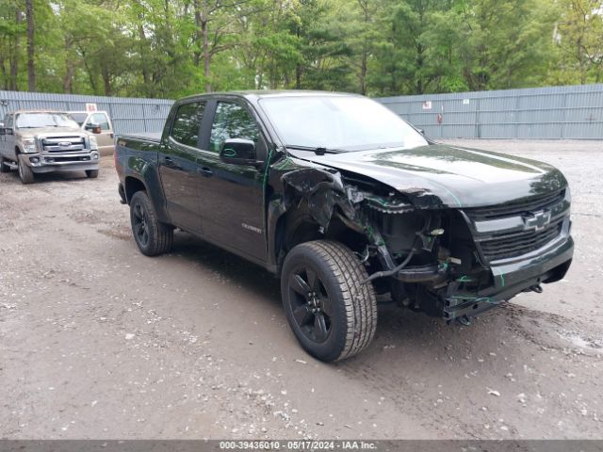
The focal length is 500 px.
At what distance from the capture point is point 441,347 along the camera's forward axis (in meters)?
3.67

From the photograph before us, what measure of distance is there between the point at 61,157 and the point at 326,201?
11.5m

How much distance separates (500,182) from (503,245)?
1.30ft

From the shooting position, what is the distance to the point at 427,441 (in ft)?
8.76

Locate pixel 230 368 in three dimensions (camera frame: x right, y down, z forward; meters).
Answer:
(-0.49, 0.99, 3.44)

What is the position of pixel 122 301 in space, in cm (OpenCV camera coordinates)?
(-170, 72, 470)

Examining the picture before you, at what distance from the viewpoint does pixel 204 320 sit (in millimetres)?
4234

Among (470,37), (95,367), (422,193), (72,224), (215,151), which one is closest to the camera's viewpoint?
(422,193)

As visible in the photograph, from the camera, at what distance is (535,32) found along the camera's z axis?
30469 mm

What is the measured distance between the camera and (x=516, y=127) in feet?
80.5

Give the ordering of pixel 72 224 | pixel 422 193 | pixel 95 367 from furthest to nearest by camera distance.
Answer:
pixel 72 224, pixel 95 367, pixel 422 193

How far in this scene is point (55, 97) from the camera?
65.1 ft

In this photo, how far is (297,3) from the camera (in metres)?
27.2

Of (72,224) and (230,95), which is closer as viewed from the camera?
(230,95)

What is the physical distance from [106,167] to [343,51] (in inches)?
945

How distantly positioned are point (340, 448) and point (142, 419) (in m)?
1.17

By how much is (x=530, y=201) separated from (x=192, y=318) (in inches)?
111

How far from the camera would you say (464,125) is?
26672mm

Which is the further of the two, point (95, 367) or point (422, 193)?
point (95, 367)

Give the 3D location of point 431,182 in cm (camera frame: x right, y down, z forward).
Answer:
(78, -26, 296)

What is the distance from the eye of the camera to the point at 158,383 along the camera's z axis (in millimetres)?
3273

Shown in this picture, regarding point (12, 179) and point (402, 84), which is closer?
point (12, 179)

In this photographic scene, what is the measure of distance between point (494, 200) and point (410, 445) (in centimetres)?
148
